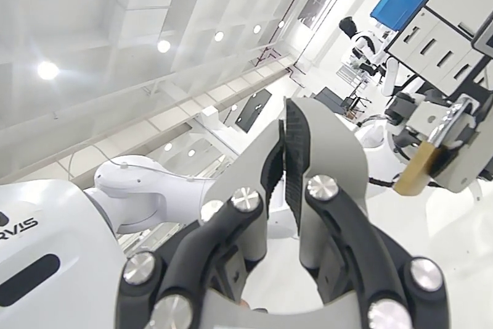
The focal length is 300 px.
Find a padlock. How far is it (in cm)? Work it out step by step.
Position in the image: (417, 173)
Edges: (404, 195), (468, 96)
Span in the image = sqrt((468 - 404)^2 + (195 - 96)^2) = 118 px
Actual span: about 6.5 cm
Depth = focal length * actual span / span in the image = 300 * 6.5 / 118 = 16.5 cm
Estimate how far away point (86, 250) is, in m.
0.372
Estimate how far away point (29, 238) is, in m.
0.328
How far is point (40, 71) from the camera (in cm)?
311.1
